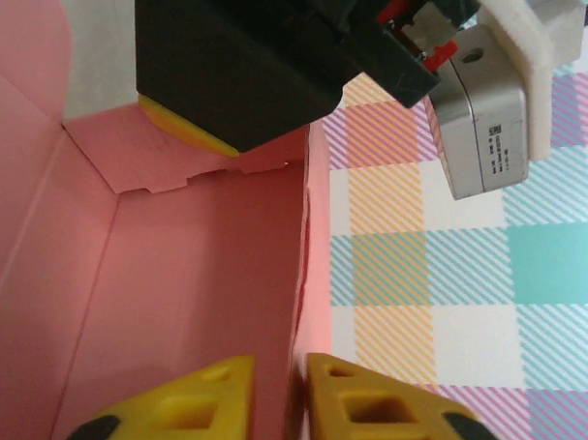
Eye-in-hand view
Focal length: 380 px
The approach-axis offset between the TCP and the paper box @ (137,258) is 71 millimeters.
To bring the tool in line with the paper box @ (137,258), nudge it left.
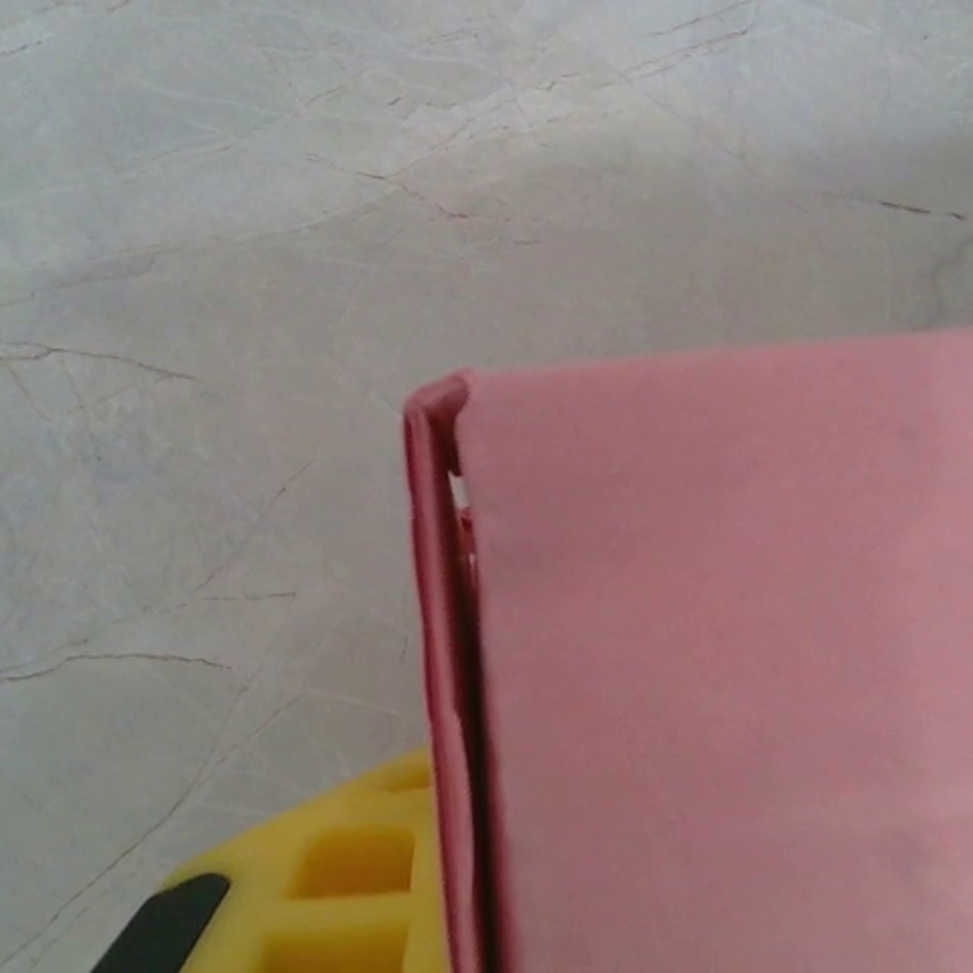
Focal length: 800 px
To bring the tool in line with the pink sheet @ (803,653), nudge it right.
